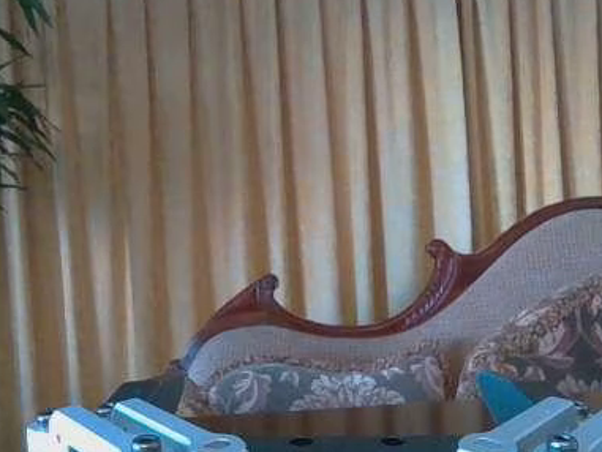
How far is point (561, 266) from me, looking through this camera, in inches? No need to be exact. Looks like 77 inches.
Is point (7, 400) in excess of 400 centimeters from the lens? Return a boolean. False
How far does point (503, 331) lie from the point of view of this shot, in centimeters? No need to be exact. That's 183 centimeters.
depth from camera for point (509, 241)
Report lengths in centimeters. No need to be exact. I'd estimate 205 centimeters.
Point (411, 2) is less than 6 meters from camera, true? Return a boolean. True
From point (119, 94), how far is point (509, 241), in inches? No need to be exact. About 64 inches, straight-line.
